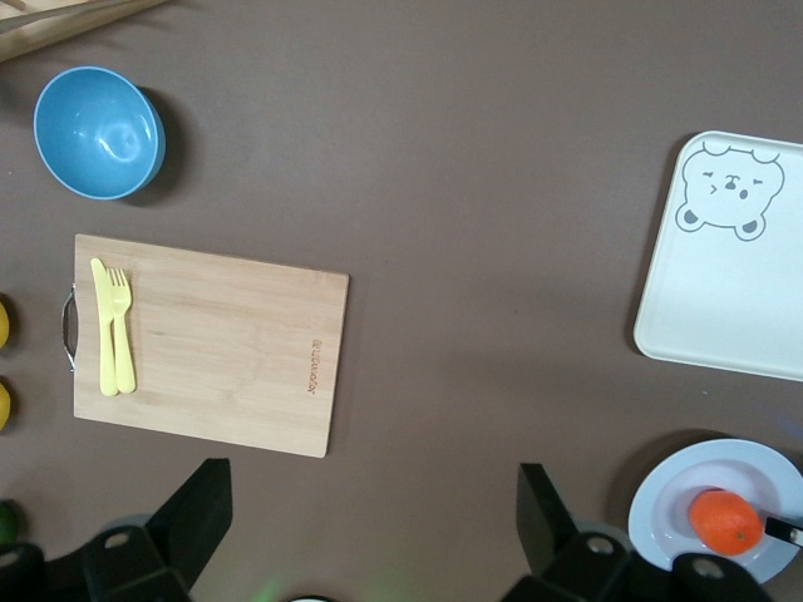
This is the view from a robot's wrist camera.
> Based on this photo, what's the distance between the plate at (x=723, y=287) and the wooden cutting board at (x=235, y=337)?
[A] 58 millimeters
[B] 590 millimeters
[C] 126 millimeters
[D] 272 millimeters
B
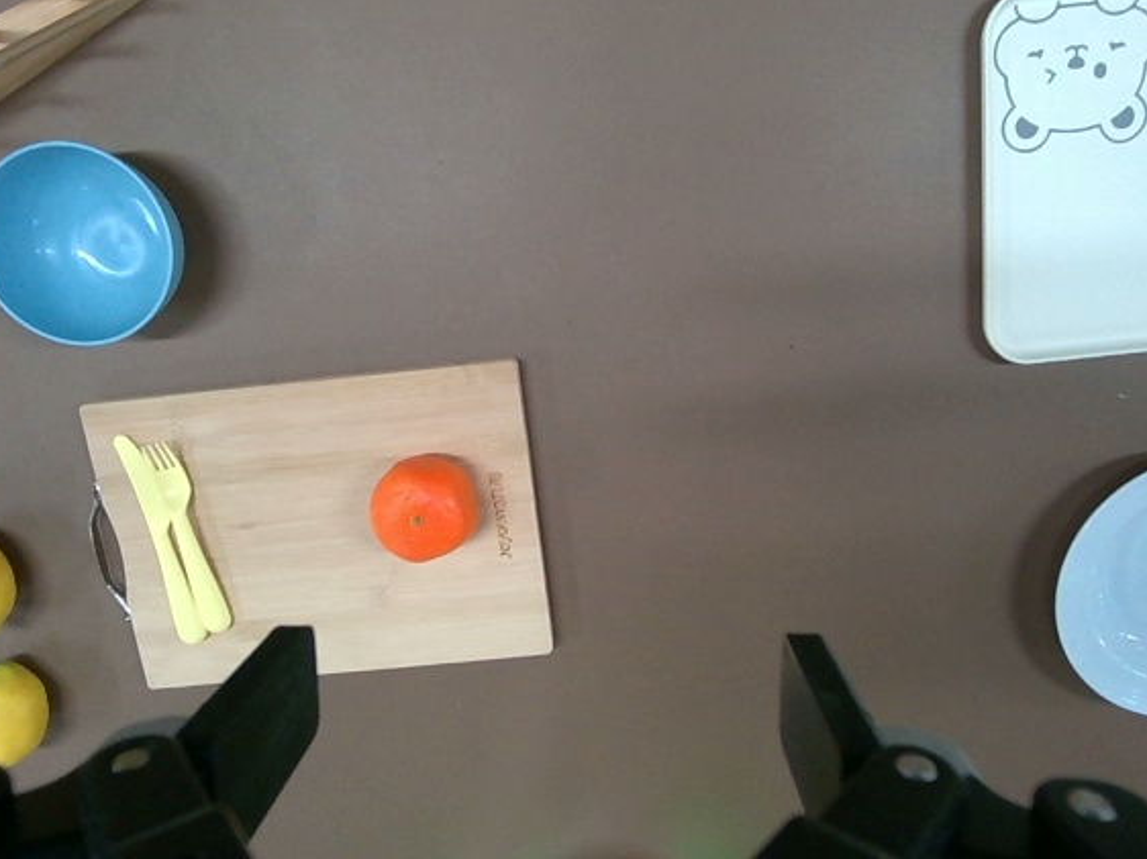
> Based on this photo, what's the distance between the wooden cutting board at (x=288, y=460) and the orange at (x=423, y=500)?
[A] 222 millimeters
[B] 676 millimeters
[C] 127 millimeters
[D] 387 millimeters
C
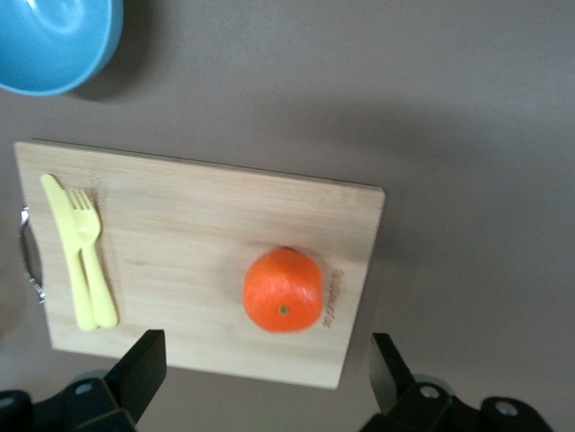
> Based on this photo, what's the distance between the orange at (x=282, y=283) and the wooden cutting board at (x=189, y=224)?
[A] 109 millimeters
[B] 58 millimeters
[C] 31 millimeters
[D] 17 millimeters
A
